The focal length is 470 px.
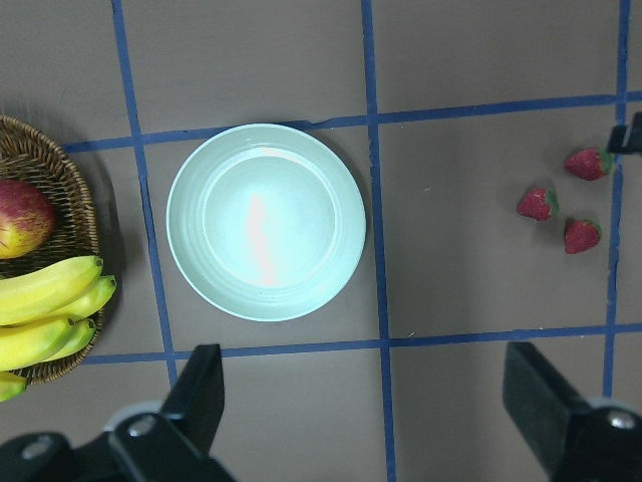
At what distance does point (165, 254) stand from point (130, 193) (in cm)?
7.2

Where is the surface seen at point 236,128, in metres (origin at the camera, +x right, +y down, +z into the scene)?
(-0.088, -0.106, 0.446)

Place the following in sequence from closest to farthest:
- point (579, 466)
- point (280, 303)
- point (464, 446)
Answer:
point (579, 466)
point (280, 303)
point (464, 446)

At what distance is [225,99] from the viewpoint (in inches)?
18.22

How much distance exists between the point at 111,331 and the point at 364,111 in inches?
14.18

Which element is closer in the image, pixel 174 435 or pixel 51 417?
pixel 174 435

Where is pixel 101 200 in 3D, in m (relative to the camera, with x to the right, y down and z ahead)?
(-0.236, -0.041, 0.488)

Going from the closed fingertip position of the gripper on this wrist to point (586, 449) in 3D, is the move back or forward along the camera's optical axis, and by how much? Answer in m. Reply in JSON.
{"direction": "back", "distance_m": 0.070}

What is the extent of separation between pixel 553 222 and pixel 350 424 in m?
0.307

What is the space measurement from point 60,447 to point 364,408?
464 mm

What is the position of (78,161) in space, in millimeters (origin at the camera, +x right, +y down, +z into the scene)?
(-256, -80, 480)

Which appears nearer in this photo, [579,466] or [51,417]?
[579,466]

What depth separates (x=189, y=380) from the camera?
0.395 feet

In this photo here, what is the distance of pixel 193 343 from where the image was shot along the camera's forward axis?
20.33 inches

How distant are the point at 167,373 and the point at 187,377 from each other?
0.442m

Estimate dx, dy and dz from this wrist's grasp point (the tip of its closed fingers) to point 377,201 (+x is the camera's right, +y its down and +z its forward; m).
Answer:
(0.038, -0.077, 0.317)

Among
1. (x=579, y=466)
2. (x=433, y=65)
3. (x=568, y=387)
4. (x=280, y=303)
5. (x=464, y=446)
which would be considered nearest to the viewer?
(x=579, y=466)

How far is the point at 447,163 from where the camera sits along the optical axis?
18.37 inches

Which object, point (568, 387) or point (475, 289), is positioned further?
point (475, 289)

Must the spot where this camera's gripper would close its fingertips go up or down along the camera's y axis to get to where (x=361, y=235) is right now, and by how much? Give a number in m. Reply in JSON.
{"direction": "up", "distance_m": 0.043}

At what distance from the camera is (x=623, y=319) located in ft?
1.614

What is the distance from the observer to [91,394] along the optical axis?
535 millimetres

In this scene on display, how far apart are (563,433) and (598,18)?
45.6 cm

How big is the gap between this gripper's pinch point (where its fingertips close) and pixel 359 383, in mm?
379

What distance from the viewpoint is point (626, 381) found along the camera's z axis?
50.5 cm

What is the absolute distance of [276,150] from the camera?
461mm

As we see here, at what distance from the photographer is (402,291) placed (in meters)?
0.495
